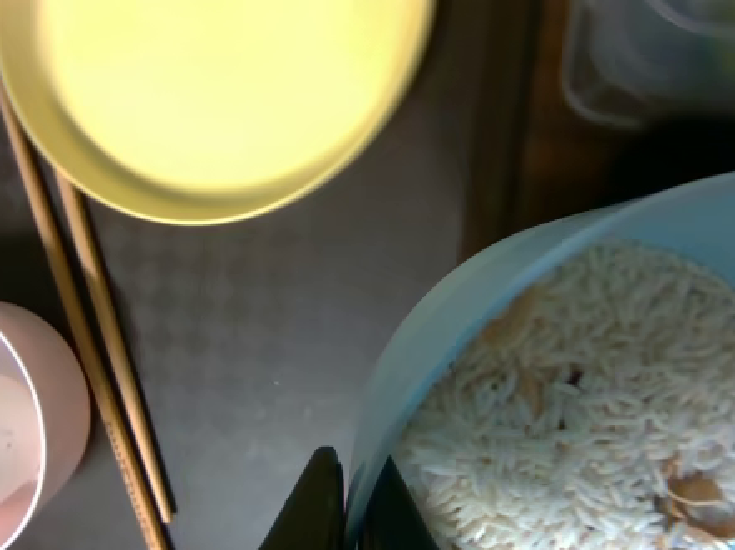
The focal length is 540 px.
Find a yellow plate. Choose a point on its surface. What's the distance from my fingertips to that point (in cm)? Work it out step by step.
Where the fingertips would meet: pixel (343, 494), depth ≈ 9.5 cm
Yellow plate: pixel (200, 105), depth ≈ 22.8 cm
Forward = object depth − fingertip depth = 22.8 − 9.5 = 13.3 cm
Right of the fingertips ≈ -6.1 cm
Down from the fingertips ≈ -11.6 cm
Distance = √(forward² + right² + down²) = √(13.3² + (-6.1)² + (-11.6)²) = 18.7 cm
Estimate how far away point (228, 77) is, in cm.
22.5
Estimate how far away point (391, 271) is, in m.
0.223
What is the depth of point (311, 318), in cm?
23.1
